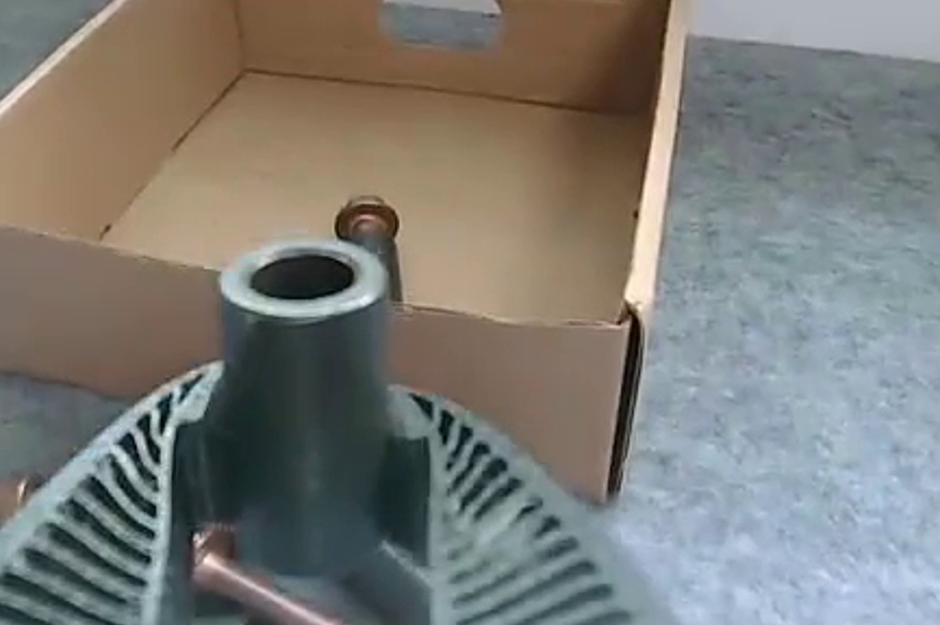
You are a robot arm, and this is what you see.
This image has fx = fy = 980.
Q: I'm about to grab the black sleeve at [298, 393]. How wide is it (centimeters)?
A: 2.0 centimeters
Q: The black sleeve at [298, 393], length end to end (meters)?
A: I make the black sleeve at [298, 393] about 0.038 meters.
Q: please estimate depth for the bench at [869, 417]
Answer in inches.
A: About 10.3 inches.
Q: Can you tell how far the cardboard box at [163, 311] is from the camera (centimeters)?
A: About 23.6 centimeters.
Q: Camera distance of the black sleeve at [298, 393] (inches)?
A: 4.0 inches or so.
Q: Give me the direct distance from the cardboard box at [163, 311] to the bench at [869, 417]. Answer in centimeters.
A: Looks like 18.6 centimeters.
